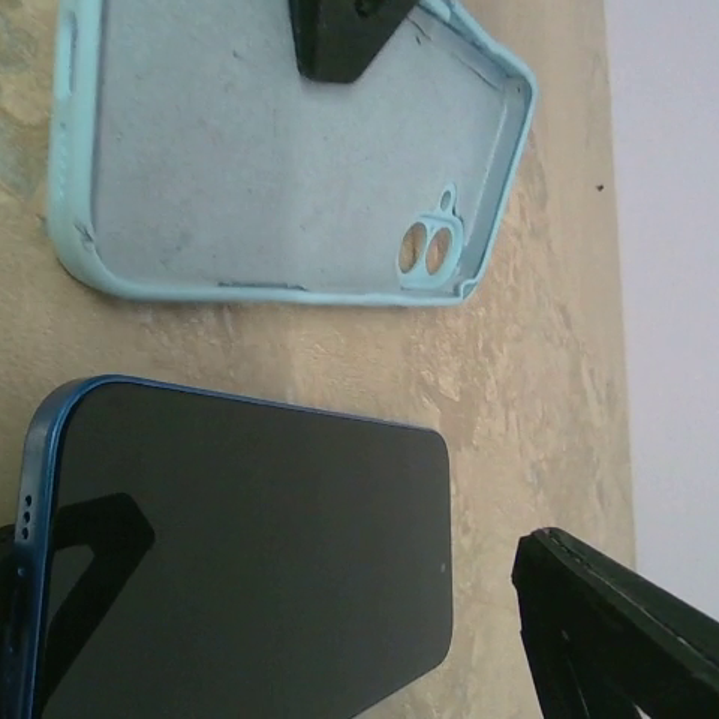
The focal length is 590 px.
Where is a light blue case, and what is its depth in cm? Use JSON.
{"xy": [217, 176], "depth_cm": 12.0}
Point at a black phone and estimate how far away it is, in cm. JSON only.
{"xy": [234, 557], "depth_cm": 11.6}
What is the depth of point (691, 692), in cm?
6.0
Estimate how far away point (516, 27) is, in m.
0.281
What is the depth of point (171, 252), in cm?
11.6
